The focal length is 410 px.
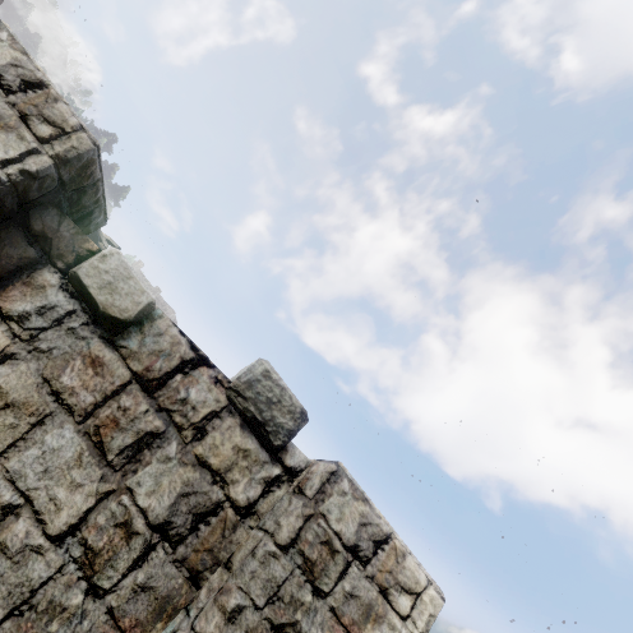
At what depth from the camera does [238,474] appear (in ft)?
10.3

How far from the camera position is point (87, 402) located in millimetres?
2854

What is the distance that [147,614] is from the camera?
8.80 feet

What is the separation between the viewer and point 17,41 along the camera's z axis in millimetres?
2955

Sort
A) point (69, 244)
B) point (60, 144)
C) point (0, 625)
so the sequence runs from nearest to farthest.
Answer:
point (0, 625) → point (60, 144) → point (69, 244)

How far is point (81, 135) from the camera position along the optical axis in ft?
9.68

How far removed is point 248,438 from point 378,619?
4.90ft

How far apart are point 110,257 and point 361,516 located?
2716mm

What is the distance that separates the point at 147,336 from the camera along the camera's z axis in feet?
10.3

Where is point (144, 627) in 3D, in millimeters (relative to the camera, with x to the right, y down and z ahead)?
(-1113, 1988, 2658)

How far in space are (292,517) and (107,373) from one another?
1.67 meters

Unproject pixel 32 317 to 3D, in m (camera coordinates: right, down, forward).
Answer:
(-2.06, 0.00, 2.85)

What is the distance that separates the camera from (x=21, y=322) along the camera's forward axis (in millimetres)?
2818

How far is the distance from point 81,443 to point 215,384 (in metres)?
0.99

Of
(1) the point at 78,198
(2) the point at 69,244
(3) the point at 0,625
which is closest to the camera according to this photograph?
(3) the point at 0,625

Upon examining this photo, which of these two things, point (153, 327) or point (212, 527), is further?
point (153, 327)

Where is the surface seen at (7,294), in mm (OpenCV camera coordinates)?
(-2234, -164, 2828)

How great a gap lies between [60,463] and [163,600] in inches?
44.6

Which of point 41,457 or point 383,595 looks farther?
point 383,595

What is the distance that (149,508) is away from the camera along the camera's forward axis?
284cm

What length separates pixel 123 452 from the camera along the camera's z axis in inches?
113

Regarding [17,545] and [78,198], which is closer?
[17,545]

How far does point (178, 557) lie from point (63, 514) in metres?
0.81
